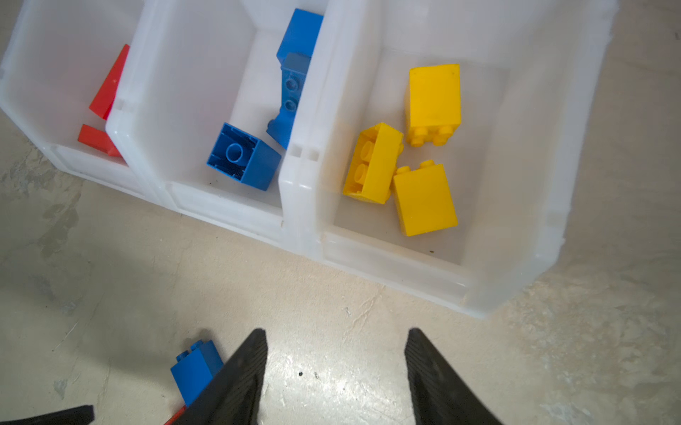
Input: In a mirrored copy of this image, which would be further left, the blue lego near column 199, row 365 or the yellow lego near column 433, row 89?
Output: the yellow lego
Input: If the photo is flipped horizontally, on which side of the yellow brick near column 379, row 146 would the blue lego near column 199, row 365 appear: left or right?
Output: right
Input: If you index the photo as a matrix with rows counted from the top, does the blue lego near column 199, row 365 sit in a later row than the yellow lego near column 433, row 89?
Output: yes
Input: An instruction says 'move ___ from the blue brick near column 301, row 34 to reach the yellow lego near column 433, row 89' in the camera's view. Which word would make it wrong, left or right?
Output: left
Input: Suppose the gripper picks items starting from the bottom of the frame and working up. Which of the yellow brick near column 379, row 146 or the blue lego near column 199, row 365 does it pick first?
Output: the blue lego
